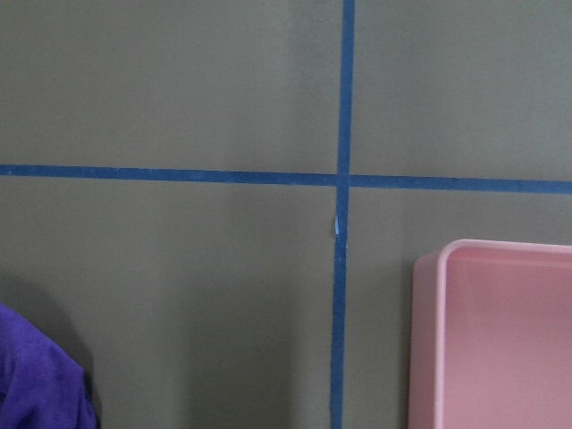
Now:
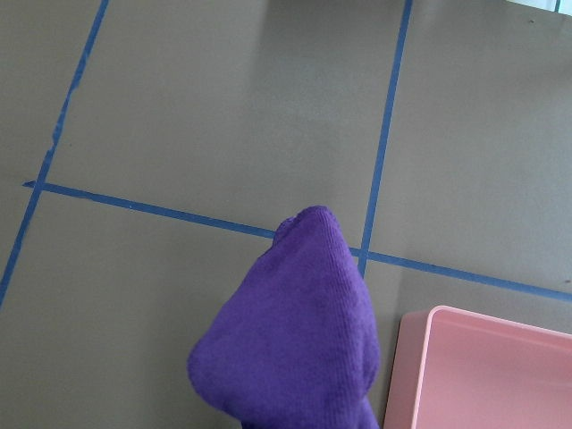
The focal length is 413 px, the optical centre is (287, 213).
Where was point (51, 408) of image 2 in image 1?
out of view
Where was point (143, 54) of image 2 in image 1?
out of view
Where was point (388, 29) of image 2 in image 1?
out of view
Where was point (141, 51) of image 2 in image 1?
out of view
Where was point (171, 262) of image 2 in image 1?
[108, 248]
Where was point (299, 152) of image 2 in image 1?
[265, 46]
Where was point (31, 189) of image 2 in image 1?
out of view
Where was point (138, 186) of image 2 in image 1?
[46, 149]
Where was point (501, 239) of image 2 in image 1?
out of view
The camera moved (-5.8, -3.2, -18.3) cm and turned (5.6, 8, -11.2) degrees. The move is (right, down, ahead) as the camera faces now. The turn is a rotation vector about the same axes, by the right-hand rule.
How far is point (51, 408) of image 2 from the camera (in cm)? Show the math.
Same point in image 1: out of view, so can't triangulate
Depth ≈ 45.3 cm
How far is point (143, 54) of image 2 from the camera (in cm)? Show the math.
Same point in image 1: out of view, so can't triangulate
Depth ≈ 54.3 cm
